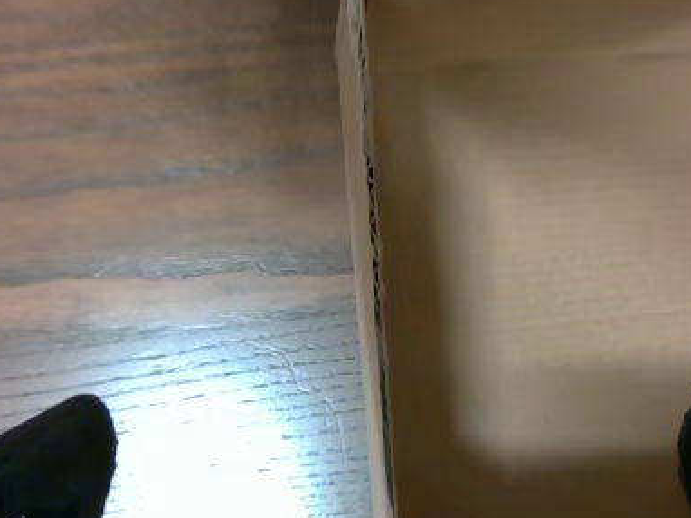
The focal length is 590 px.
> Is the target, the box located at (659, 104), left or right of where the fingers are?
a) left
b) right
b)
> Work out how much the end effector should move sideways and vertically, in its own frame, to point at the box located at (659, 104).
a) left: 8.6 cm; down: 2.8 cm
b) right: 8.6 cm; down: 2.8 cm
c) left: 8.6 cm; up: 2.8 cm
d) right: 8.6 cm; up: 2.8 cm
d)
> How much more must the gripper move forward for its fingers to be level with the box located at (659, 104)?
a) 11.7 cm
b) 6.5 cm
a)
